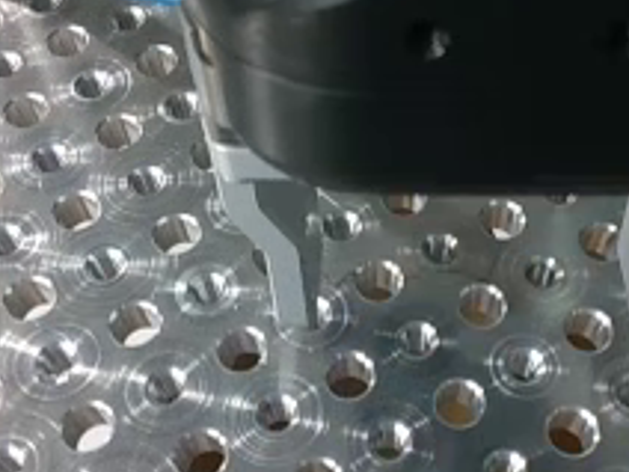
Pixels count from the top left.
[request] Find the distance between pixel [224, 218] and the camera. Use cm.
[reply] 17.8 centimeters
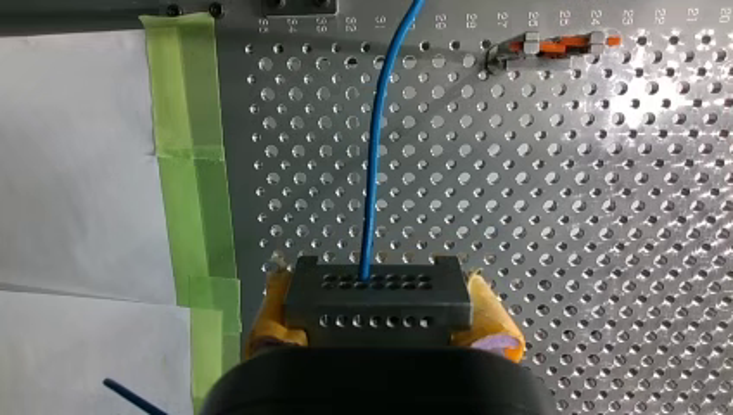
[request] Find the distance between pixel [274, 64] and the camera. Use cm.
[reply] 36.2 centimeters
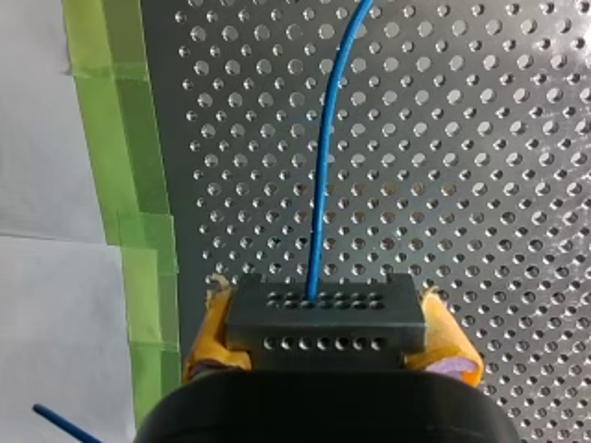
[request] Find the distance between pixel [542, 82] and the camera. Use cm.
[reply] 34.1 centimeters
